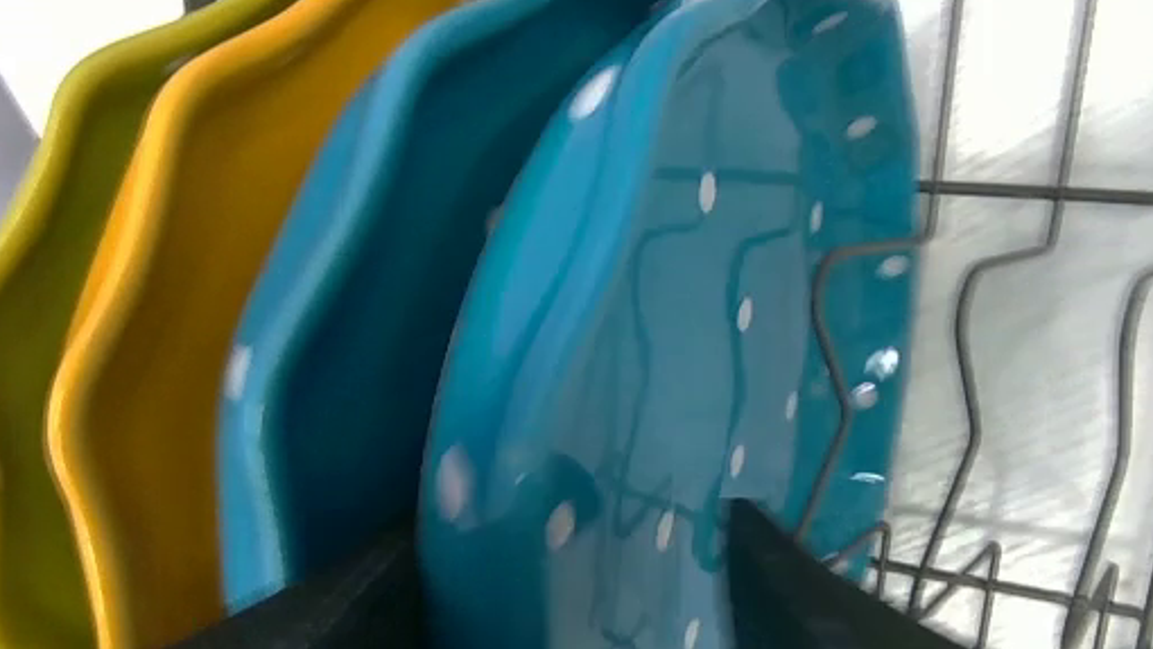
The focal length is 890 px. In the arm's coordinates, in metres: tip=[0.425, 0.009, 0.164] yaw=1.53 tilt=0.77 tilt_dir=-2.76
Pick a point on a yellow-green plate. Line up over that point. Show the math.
Yellow-green plate: at (10, 378)
Where the gripper would land: (588, 515)
Gap right in the picture ≈ -0.087 m
Gap up in the picture ≈ 0.023 m
Picture right, in the arm's axes = (cos(yaw), sin(yaw)) = (cos(1.53), sin(1.53)) = (0.041, 0.999)
Picture up, in the arm's axes = (-sin(yaw), cos(yaw)) = (-0.999, 0.041)
Move = gap right × picture right + gap up × picture up = -0.087 × (0.041, 0.999) + 0.023 × (-0.999, 0.041) = (-0.027, -0.086) m
Target = tip + move = (0.425, 0.009) + (-0.027, -0.086) = (0.398, -0.077) m
Distance to move = √((-0.027)² + (-0.086)²) = 0.090 m
Lined up to begin with (within 0.02 m)? 0.090 ≥ 0.02, so no
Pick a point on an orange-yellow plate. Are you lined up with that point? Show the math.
Orange-yellow plate: at (179, 356)
Where the gripper would land: (588, 515)
Gap right in the picture ≈ -0.056 m
Gap up in the picture ≈ 0.028 m
Picture right, in the arm's axes = (cos(yaw), sin(yaw)) = (cos(1.53), sin(1.53)) = (0.041, 0.999)
Picture up, in the arm's axes = (-sin(yaw), cos(yaw)) = (-0.999, 0.041)
Move = gap right × picture right + gap up × picture up = -0.056 × (0.041, 0.999) + 0.028 × (-0.999, 0.041) = (-0.030, -0.055) m
Target = tip + move = (0.425, 0.009) + (-0.030, -0.055) = (0.395, -0.046) m
Distance to move = √((-0.030)² + (-0.055)²) = 0.063 m
Lined up (within 0.02 m)? 0.063 ≥ 0.02, so no
